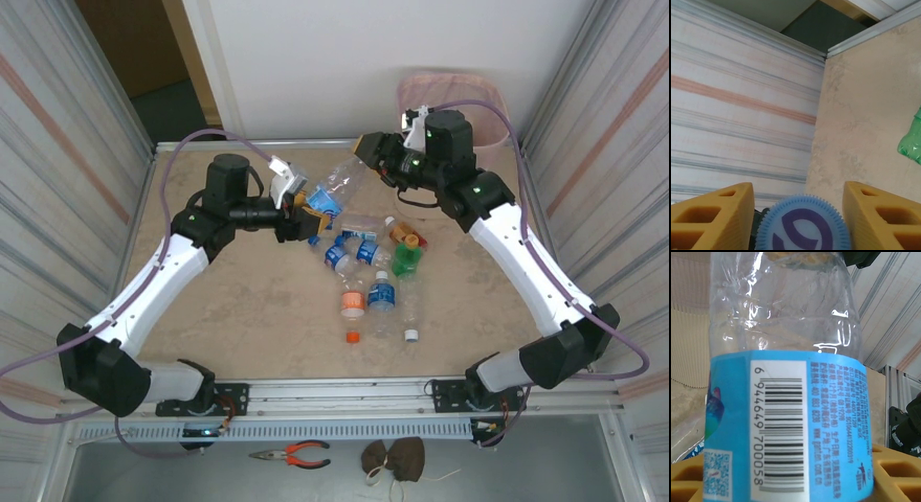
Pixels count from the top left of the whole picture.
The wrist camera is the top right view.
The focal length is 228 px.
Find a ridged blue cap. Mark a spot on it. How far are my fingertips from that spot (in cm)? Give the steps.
Where the fingertips would meet: at (799, 192), depth ≈ 9.4 cm
Ridged blue cap: at (801, 227), depth ≈ 7.5 cm
Ahead = object depth − fingertip depth = 7.5 − 9.4 = -1.9 cm
Right of the fingertips ≈ 0.1 cm
Down from the fingertips ≈ 0.5 cm
Straight-line distance = √(ahead² + right² + down²) = √((-1.9)² + 0.1² + 0.5²) = 2.0 cm
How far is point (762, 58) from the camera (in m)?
0.80
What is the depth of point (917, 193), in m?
0.43
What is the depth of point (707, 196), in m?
0.08
